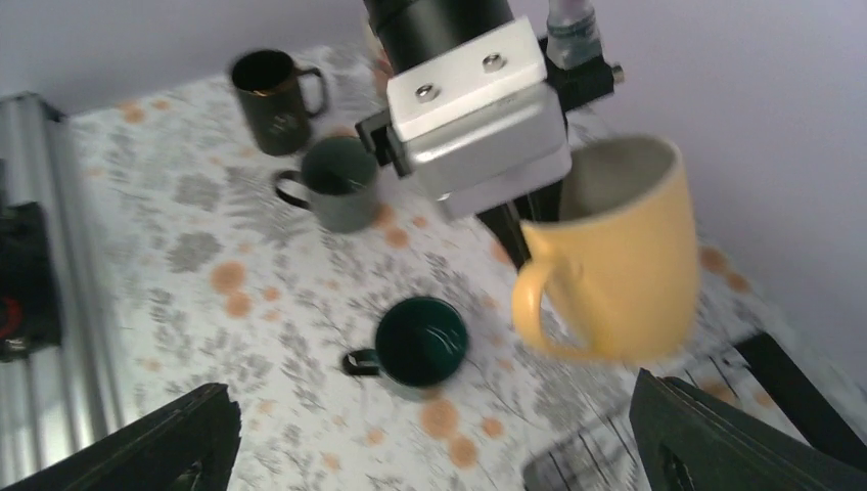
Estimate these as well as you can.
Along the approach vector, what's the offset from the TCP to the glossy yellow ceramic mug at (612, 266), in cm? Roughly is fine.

9

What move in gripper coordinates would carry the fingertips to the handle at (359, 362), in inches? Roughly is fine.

left by 3 / down by 8 / forward by 10

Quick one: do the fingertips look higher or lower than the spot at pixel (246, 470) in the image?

higher

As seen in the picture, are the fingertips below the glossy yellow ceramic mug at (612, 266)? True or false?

true

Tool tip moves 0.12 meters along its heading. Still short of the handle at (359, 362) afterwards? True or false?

true

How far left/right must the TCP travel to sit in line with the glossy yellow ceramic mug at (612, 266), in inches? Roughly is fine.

right by 3

